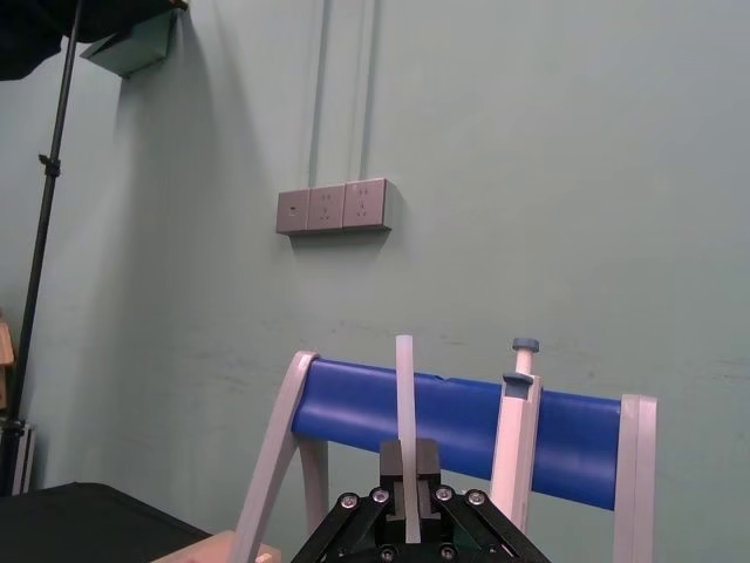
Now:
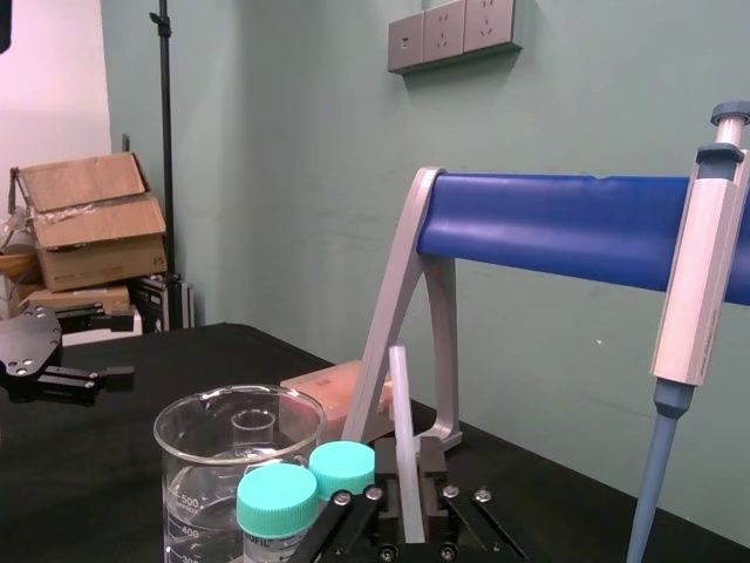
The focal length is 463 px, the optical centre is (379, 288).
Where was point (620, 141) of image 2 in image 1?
[470, 313]
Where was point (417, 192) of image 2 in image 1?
[294, 374]
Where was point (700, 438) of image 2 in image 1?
out of view
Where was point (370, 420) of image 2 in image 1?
out of view
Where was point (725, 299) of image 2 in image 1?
[532, 490]
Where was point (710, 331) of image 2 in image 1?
[521, 521]
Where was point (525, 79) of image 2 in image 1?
[394, 254]
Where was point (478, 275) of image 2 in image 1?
hidden
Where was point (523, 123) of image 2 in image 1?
[393, 290]
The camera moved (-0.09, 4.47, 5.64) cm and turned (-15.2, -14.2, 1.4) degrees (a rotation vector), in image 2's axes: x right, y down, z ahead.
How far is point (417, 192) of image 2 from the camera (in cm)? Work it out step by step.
In image 1: (294, 374)
Lens distortion: small
With the camera's turn undone = (294, 374) rotated by (15.2, 14.2, -1.4) degrees = (411, 250)
Parallax in y = 250 - 192 = 58 px
Pixels from centre = 250 - 288 = -38 px
Depth = (focal length * move down - pixels from centre * move ahead) / parallax = (463 * 4.47 - (-38) * 5.64) / 58 = (2069.61 - (-214.32)) / 58 = 2283.93 / 58 = 39.4 cm
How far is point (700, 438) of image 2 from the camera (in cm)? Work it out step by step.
In image 1: out of view, so can't triangulate
Depth by eye: about 60.4 cm
